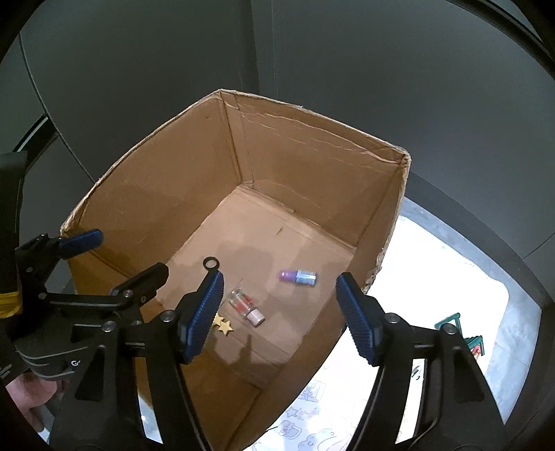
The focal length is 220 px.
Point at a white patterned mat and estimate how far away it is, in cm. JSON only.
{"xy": [444, 278], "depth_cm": 31.5}
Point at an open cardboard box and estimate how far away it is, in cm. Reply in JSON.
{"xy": [312, 163], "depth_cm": 27.9}
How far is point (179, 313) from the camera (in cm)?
8.0
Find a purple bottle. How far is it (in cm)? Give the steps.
Position in the image: (298, 277)
Endpoints: (278, 274), (316, 279)
Size in the image = sqrt((316 - 278)^2 + (279 - 274)^2) = 38 px
Real size: about 6.3 cm
Distance from the camera = focal length * real size / size in the image = 220 * 6.3 / 38 = 36.5 cm
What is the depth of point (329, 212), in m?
0.335
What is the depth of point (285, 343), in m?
0.304
